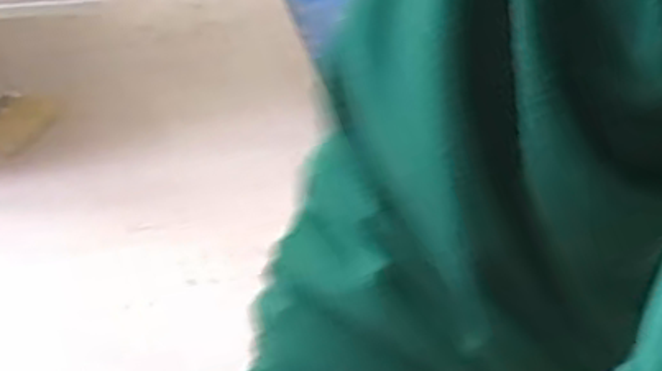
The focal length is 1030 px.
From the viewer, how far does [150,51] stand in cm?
159.3

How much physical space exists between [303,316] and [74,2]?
1.094m

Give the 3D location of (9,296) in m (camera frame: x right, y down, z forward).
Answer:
(-0.437, 0.152, 1.365)

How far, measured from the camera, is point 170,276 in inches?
53.80

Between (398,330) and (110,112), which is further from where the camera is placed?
(110,112)

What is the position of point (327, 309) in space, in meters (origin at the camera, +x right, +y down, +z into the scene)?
(-0.001, 0.034, 0.289)

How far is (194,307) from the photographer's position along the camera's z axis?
4.367ft

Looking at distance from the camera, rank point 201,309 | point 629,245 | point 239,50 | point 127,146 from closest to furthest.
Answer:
point 629,245, point 201,309, point 127,146, point 239,50

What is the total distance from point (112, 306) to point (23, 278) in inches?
5.33

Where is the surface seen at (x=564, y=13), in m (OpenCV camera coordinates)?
(0.052, -0.038, 0.236)

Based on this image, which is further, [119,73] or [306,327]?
[119,73]

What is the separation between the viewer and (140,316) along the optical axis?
1.331m

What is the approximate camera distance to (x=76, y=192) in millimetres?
1414

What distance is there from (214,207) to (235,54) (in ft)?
0.977

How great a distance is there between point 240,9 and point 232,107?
0.745 ft

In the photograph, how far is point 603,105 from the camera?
244mm

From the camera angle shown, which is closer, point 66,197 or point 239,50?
point 66,197

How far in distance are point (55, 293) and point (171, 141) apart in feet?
0.929

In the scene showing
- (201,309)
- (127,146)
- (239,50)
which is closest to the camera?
(201,309)

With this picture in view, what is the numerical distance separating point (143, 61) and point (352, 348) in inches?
52.98

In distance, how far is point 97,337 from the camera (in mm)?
1309

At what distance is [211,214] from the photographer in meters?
1.432

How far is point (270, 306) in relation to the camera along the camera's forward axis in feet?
0.983
